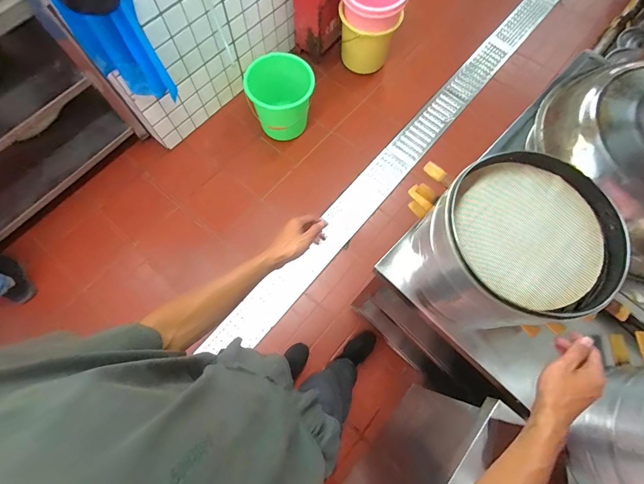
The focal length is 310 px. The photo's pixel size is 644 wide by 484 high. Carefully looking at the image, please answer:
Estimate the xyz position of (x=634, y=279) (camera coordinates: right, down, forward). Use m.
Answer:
(0.690, 0.084, 0.683)

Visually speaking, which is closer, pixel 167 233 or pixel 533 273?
pixel 533 273

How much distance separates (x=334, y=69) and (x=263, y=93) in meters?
0.643

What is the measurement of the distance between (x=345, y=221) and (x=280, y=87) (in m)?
0.742

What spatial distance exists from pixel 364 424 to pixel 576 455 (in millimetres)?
876

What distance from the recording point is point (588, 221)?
0.531m

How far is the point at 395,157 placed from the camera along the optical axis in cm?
174.7

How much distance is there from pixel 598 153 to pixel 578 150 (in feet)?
0.170

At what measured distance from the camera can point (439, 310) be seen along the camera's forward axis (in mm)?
718

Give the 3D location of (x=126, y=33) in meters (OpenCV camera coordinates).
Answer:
(-0.664, -0.708, 1.049)

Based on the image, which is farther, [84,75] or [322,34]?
[322,34]

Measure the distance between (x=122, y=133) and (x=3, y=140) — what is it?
459 millimetres

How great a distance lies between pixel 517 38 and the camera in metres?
2.027

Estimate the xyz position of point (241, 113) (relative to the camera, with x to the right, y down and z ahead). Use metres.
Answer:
(-0.461, -0.733, 1.767)

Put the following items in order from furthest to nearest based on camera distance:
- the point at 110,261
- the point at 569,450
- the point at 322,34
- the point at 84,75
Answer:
the point at 322,34
the point at 110,261
the point at 84,75
the point at 569,450

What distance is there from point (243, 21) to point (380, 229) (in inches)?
49.67

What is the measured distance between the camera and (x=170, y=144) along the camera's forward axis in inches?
66.01

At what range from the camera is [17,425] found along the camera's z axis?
188 millimetres

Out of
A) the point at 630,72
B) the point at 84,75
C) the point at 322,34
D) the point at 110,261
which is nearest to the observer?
the point at 630,72

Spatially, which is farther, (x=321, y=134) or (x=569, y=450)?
(x=321, y=134)

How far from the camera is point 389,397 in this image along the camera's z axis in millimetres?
1368

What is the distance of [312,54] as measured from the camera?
1843 millimetres

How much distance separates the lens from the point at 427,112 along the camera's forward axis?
1.862 m
